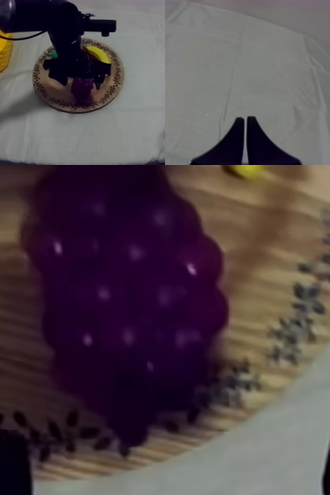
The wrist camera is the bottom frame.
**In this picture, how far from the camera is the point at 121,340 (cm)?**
16.2cm

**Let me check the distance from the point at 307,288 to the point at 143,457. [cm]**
10.8cm

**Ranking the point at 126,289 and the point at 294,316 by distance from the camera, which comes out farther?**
the point at 294,316

